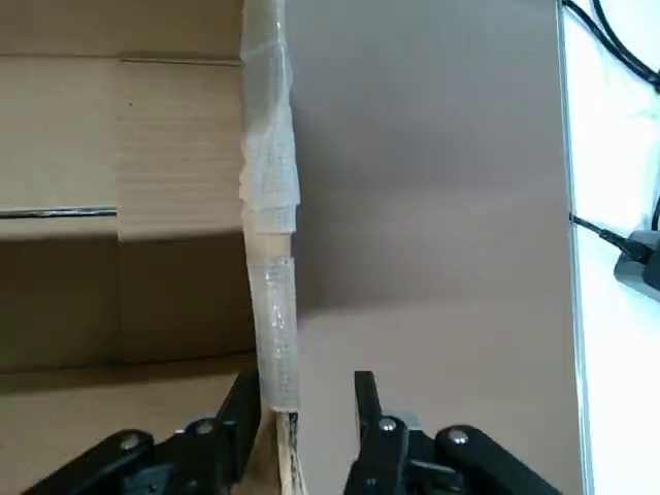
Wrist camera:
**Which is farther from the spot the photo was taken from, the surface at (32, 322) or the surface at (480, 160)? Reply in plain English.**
The farther one is the surface at (480, 160).

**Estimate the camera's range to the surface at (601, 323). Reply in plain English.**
Approximately 36.8 cm.

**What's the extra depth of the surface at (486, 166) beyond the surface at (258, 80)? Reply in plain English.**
Depth difference is 22.6 cm.

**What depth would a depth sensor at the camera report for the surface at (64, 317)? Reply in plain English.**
Around 28.7 cm.

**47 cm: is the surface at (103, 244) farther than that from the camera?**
no

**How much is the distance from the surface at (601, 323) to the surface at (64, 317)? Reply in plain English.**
I'd say 45.2 cm.

